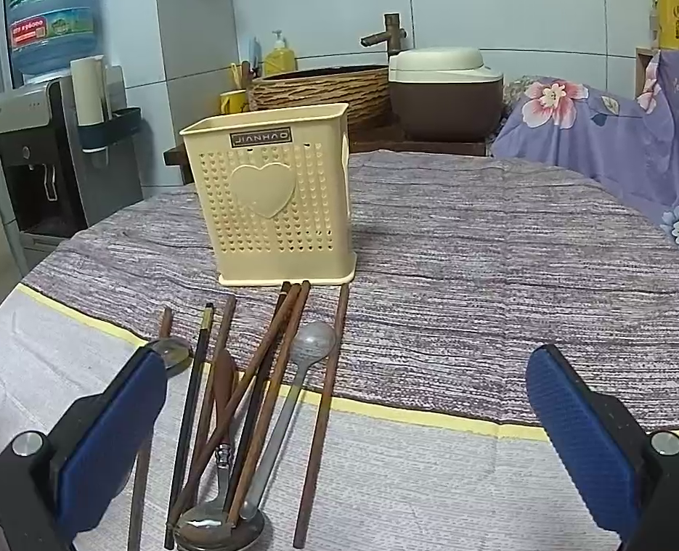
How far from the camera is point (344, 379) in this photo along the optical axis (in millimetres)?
300

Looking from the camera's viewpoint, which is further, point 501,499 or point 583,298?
point 583,298

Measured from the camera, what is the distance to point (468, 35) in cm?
112.7

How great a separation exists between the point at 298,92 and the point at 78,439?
37.86 inches

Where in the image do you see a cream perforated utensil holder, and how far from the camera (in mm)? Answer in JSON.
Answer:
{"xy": [274, 206], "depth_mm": 379}

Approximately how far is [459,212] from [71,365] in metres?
0.45

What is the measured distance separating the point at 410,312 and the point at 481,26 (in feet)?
3.64

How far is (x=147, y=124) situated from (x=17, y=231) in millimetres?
535

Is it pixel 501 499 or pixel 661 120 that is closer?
pixel 501 499

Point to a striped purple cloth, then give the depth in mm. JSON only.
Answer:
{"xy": [489, 261], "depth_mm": 414}

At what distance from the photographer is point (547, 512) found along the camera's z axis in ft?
0.61

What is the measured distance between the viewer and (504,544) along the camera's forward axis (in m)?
0.18

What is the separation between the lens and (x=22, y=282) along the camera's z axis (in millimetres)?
469

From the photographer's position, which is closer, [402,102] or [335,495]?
[335,495]

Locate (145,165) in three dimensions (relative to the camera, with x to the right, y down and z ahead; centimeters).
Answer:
(-56.8, -30.9, 118.5)

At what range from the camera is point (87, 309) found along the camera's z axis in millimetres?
406

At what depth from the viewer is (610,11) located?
37.44 inches

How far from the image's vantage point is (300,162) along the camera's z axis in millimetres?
356

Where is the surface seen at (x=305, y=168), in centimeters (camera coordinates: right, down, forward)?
(-2.8, -8.8, 35.8)
